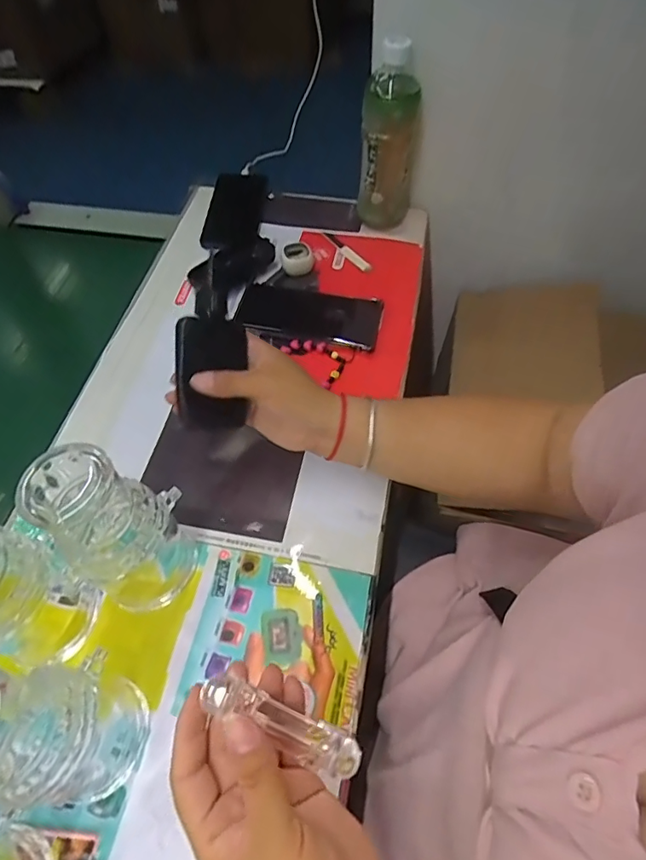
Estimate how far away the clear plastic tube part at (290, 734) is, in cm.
26.2
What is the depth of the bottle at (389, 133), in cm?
58.9
